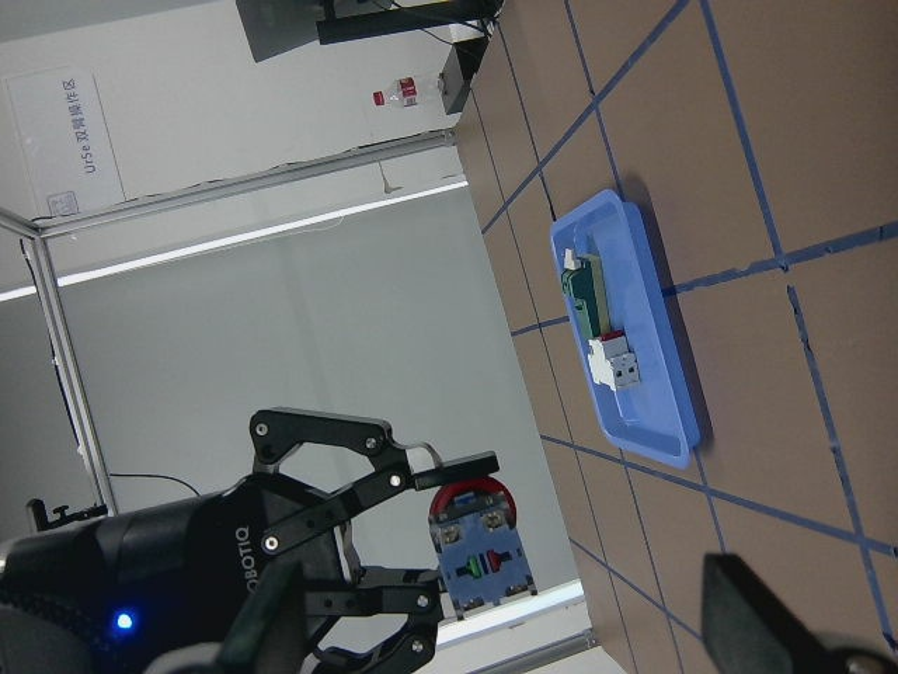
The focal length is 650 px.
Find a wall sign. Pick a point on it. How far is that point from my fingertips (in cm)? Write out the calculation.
Where the fingertips would meet: pixel (500, 577), depth ≈ 16.0 cm
Wall sign: pixel (63, 141), depth ≈ 235.2 cm
Ahead = object depth - fingertip depth = 235.2 - 16.0 = 219.2 cm
Right of the fingertips ≈ -144.3 cm
Down from the fingertips ≈ -75.9 cm
Total distance = sqrt(ahead^2 + right^2 + down^2) = sqrt(219.2^2 + (-144.3)^2 + (-75.9)^2) = 273.2 cm
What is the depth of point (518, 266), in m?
1.272
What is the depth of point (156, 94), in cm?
239.9
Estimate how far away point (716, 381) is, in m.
0.680
